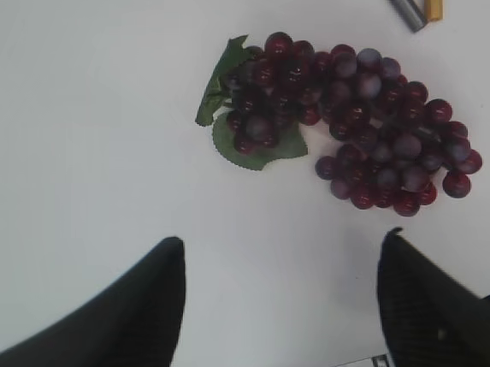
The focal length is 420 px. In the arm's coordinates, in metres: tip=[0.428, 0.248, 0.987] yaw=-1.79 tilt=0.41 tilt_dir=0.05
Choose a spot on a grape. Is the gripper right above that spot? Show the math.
Grape: pixel (457, 184)
Spot straight below the gripper: (308, 201)
Gap right in the picture ≈ 0.102 m
Gap up in the picture ≈ 0.017 m
Picture right, in the arm's axes = (cos(yaw), sin(yaw)) = (cos(-1.79), sin(-1.79)) = (-0.217, -0.976)
Picture up, in the arm's axes = (-sin(yaw), cos(yaw)) = (0.976, -0.217)
Move = gap right · picture right + gap up · picture up = 0.102 · (-0.217, -0.976) + 0.017 · (0.976, -0.217) = (-0.006, -0.103) m
Target = tip + move = (0.428, 0.248) + (-0.006, -0.103) = (0.422, 0.145) m
Length of the move = √((-0.006)² + (-0.103)²) = 0.103 m
Lined up (within 0.02 m)? 0.103 ≥ 0.02, so no
